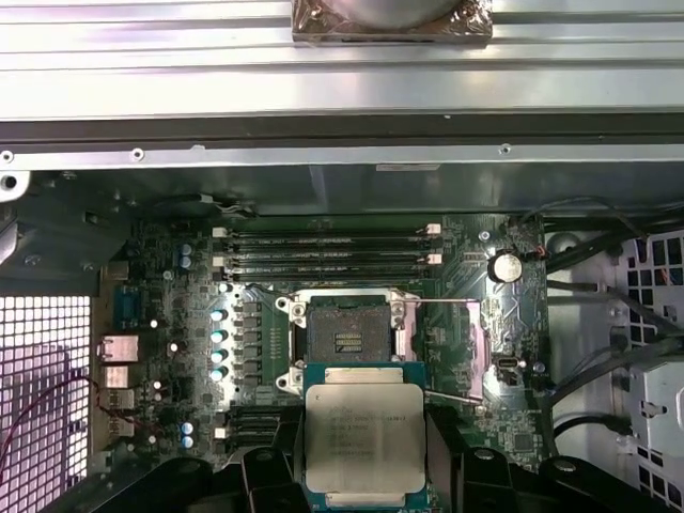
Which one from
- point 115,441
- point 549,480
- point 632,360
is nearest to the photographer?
point 549,480

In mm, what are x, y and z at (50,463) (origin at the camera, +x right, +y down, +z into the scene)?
(-157, 110, 228)

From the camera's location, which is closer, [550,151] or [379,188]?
[550,151]

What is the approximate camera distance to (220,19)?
339 millimetres

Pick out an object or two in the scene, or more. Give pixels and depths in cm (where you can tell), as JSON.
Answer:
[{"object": "thin lever wire", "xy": [444, 300]}, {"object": "cpu", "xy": [363, 433], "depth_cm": 15.2}]

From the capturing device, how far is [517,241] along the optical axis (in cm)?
30.6

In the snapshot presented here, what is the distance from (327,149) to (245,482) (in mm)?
113

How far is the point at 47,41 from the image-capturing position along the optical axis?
0.335 meters

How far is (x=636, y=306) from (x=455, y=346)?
0.129 meters

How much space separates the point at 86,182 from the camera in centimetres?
20.6

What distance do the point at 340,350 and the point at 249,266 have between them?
87 millimetres

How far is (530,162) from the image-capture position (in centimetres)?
16.1

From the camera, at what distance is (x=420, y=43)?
340 mm

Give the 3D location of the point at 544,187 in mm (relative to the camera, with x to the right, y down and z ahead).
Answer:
(116, -42, 239)

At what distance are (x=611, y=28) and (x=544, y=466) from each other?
37.4 centimetres

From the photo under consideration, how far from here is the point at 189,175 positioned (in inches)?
8.70

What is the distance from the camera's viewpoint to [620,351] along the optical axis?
0.312 metres

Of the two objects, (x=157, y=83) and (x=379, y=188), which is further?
(x=157, y=83)
